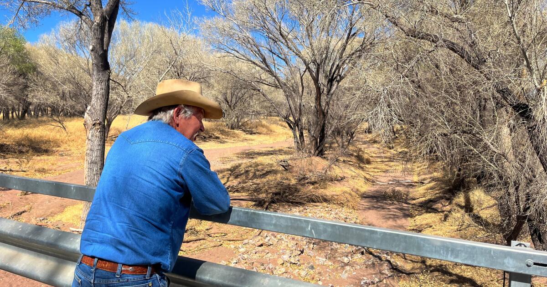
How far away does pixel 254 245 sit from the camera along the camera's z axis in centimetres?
716

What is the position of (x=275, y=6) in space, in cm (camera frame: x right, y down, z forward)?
(6, -501, 1302)

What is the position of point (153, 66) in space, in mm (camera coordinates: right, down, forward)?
(-7182, -4610, 21438)

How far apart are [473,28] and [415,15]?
1135mm

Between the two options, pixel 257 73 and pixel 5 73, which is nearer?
pixel 257 73

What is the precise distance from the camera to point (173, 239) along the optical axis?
1.61 meters

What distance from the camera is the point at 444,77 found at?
7852 mm

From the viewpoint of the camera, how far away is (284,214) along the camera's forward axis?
5.24 ft

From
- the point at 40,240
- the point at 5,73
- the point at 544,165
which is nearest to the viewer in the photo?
the point at 40,240

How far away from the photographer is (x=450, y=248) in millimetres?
1341

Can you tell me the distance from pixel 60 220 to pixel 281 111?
1066 centimetres

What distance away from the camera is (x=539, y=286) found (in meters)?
5.35

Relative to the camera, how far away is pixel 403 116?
7.75 meters

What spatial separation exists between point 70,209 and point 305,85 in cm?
1358

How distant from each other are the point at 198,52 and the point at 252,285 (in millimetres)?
16390

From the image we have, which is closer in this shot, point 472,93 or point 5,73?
point 472,93

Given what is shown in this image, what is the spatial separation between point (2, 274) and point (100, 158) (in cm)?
264

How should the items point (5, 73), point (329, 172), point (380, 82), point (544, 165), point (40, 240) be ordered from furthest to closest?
point (5, 73) > point (329, 172) > point (380, 82) > point (544, 165) > point (40, 240)

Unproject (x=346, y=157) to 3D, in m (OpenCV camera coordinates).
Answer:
(3.20, 0.63, 15.71)

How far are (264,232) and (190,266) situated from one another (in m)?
6.16

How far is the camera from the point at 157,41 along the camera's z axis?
20672 mm

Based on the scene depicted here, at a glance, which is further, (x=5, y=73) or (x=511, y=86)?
(x=5, y=73)

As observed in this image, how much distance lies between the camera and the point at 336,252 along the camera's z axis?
7.05m
